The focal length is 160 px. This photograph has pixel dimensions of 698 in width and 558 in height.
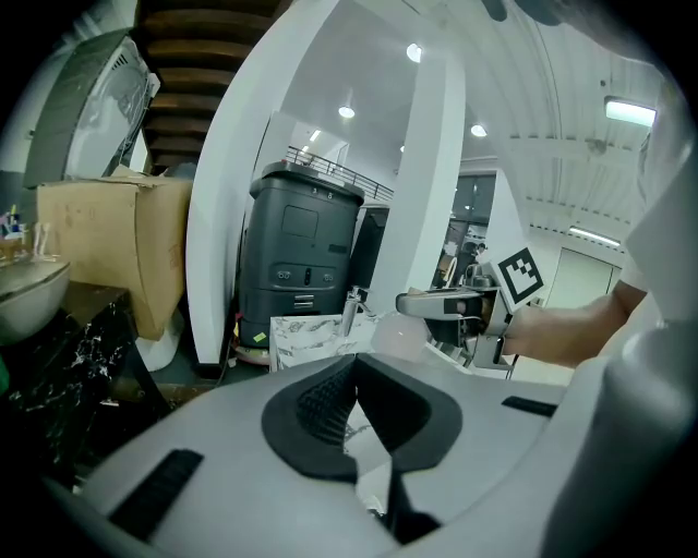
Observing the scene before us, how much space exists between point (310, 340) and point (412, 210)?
0.69m

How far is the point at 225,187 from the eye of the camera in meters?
0.52

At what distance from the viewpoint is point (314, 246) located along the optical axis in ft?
2.55

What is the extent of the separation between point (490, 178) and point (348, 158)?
504.9 cm

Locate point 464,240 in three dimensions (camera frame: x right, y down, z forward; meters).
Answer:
(4.028, -1.310, 5.193)

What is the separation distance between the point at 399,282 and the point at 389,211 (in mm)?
388

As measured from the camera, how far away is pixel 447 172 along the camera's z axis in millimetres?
649

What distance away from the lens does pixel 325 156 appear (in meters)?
4.98

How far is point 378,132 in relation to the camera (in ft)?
15.26

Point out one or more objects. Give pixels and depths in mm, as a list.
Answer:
- bottle (398, 330): 219 mm

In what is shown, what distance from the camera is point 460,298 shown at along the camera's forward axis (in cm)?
17.8

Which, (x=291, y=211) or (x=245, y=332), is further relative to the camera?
(x=245, y=332)

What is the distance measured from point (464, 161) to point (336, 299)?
681.5 cm

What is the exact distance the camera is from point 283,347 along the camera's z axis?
35.2cm

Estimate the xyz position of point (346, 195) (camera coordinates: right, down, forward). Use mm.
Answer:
(-28, -411, 784)

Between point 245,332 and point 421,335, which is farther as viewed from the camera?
point 245,332

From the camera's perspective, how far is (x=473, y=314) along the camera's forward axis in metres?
0.17

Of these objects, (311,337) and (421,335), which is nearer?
(421,335)
